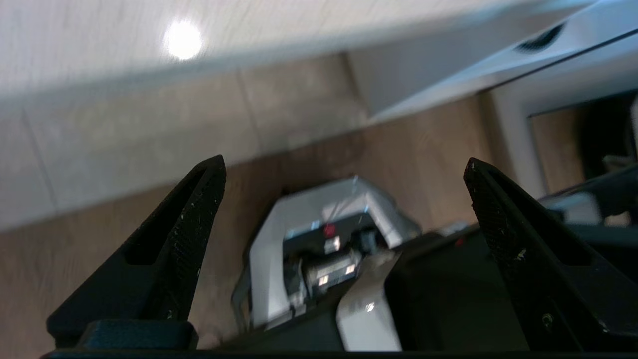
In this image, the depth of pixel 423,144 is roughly 1312 millimeters.
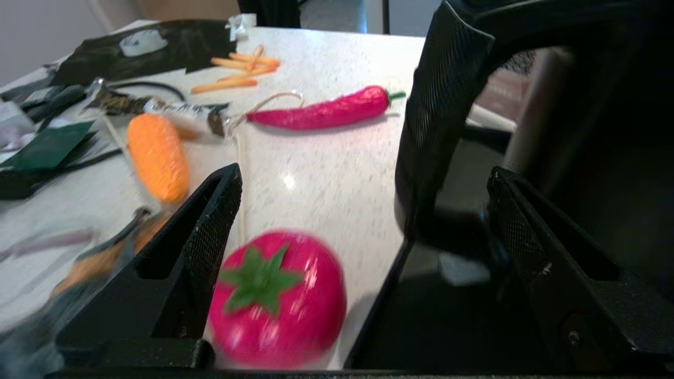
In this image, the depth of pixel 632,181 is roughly 121 millimeters.
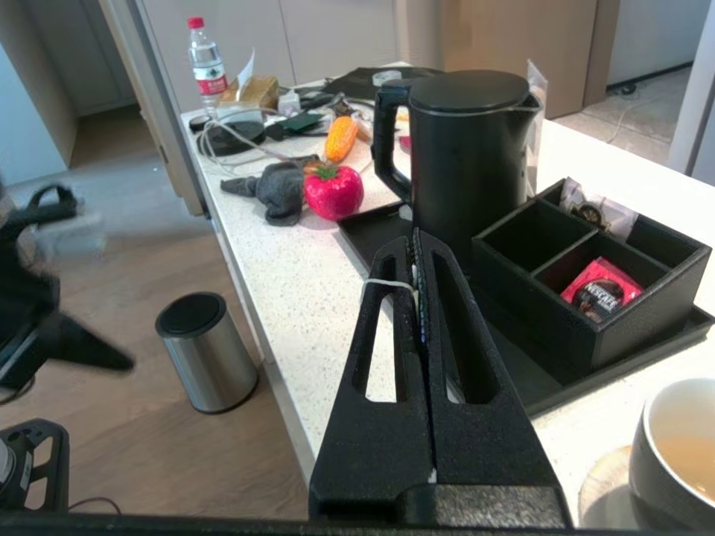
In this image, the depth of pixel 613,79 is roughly 2430 millimeters.
